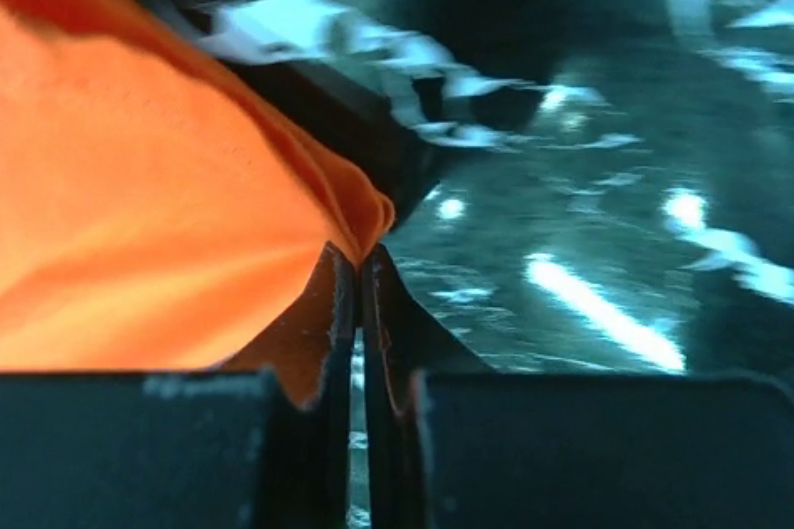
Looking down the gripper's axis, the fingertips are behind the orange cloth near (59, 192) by 1.9 cm.
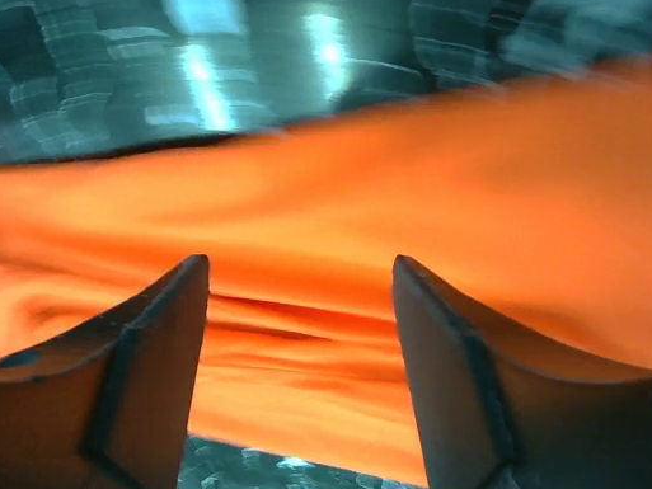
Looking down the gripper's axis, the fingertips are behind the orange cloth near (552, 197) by 2.2 cm.
